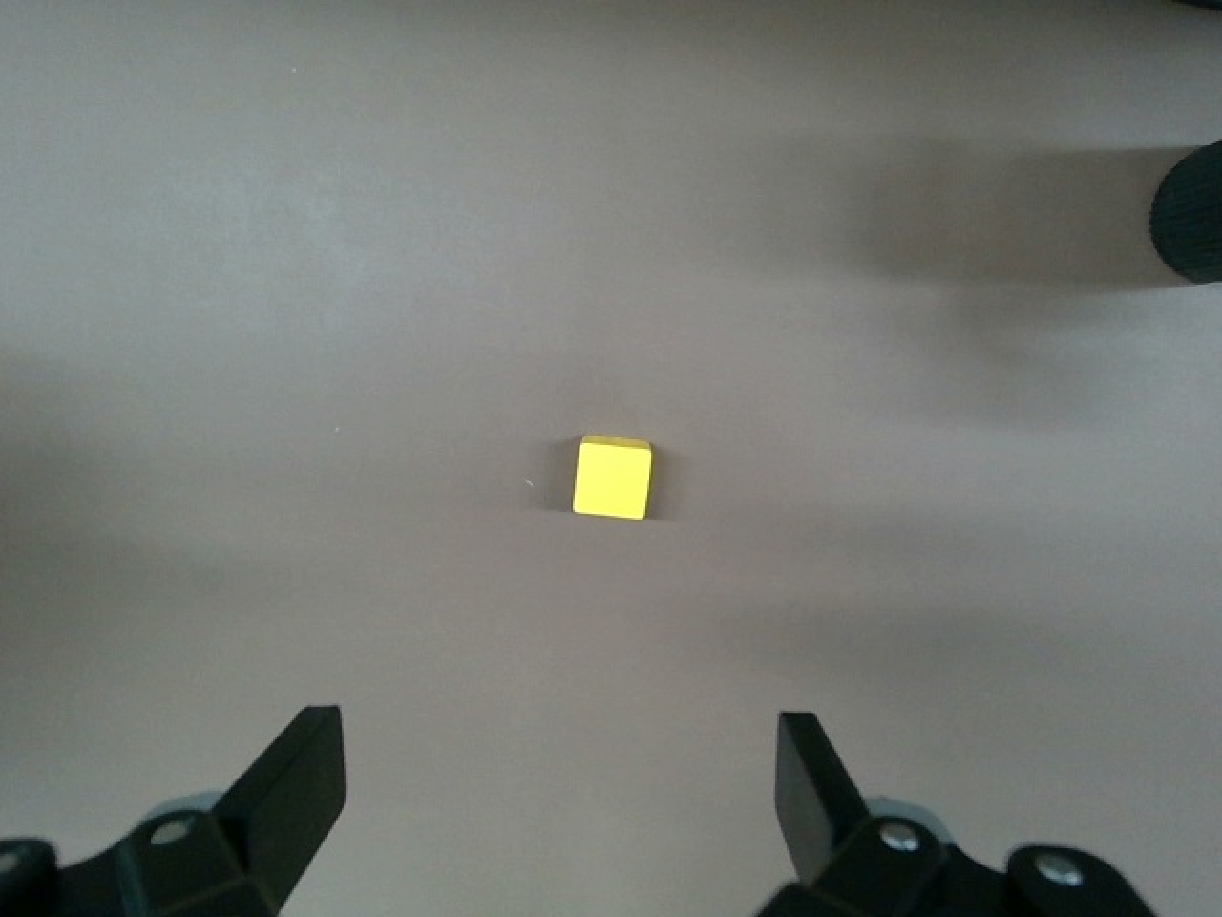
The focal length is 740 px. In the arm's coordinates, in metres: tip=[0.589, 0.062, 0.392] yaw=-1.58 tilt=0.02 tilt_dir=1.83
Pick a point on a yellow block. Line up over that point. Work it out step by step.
Yellow block: pixel (613, 467)
Spot straight below the gripper: (607, 484)
Error right in the image ≈ 0.005 m
Error up in the image ≈ 0.012 m
Image right, in the arm's axes = (cos(yaw), sin(yaw)) = (cos(-1.58), sin(-1.58)) = (-0.009, -1.000)
Image up, in the arm's axes = (-sin(yaw), cos(yaw)) = (1.000, -0.009)
Move = error right × image right + error up × image up = 0.005 × (-0.009, -1.000) + 0.012 × (1.000, -0.009) = (0.012, -0.005) m
Goal = tip + move = (0.589, 0.062) + (0.012, -0.005) = (0.601, 0.057) m
Distance to move = √(0.012² + (-0.005)²) = 0.013 m
Lined up before the move (within 0.02 m)? 0.013 < 0.02, so yes
